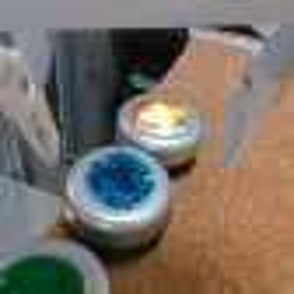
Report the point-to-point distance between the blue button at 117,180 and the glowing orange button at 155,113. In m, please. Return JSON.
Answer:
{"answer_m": 0.08}
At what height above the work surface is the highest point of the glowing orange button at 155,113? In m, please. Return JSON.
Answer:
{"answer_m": 0.04}
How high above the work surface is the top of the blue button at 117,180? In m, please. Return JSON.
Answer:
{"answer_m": 0.04}
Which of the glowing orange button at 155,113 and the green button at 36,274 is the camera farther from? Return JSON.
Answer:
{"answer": "glowing orange button"}
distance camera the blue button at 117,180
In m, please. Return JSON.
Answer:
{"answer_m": 0.22}
